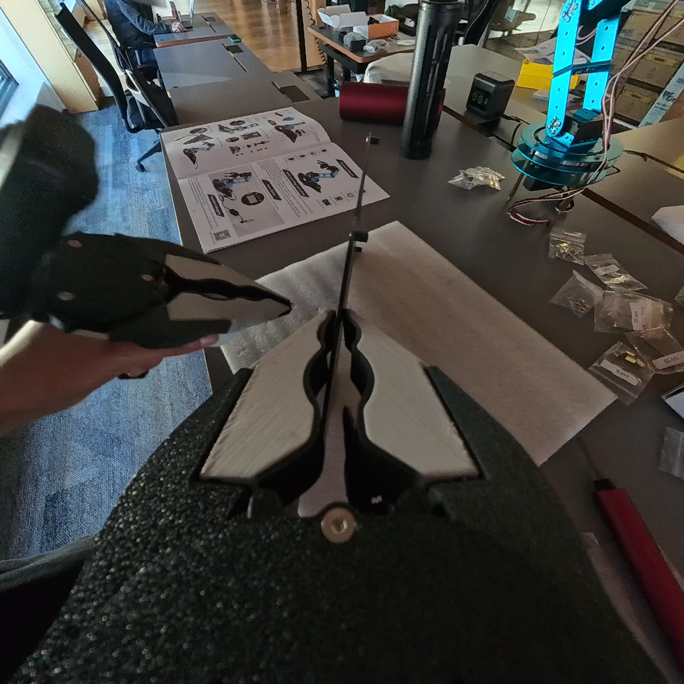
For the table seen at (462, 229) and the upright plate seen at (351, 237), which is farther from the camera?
I think the table.
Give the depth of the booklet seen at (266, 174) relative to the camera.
I'd say 48.2 cm.
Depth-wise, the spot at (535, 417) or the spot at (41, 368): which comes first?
The spot at (41, 368), it seems.
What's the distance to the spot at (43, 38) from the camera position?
The spot at (43, 38) sits about 295.3 cm away.
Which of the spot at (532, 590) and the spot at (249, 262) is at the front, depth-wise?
The spot at (532, 590) is closest.
